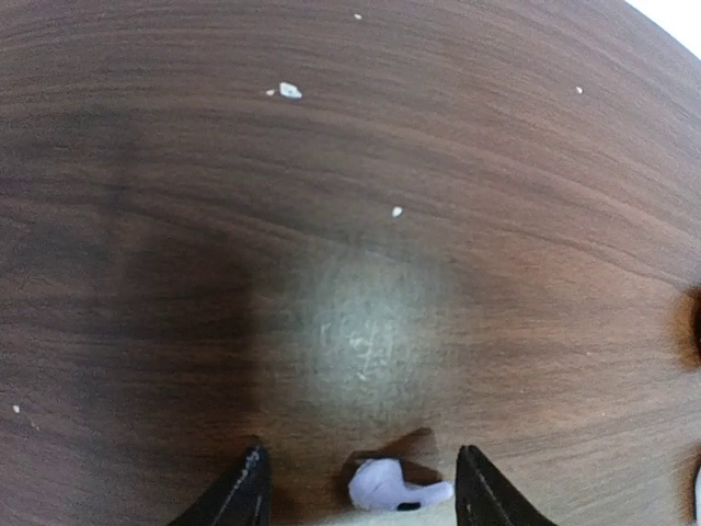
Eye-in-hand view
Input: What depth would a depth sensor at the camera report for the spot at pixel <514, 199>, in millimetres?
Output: Approximately 125 mm.
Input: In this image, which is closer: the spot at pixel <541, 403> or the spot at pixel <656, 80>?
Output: Closer: the spot at pixel <541, 403>
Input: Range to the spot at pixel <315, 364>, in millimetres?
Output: I'd say 104 mm.
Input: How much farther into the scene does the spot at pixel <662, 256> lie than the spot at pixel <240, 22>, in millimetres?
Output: I'd say 29 mm.
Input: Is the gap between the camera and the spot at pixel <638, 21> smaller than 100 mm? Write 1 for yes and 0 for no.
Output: 0
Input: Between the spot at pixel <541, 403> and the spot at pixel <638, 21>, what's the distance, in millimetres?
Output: They're about 292 mm apart.
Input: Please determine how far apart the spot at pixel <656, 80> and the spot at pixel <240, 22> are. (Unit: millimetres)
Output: Approximately 256 mm.
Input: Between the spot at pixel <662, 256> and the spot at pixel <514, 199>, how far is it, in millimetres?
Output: My estimate is 99 mm.
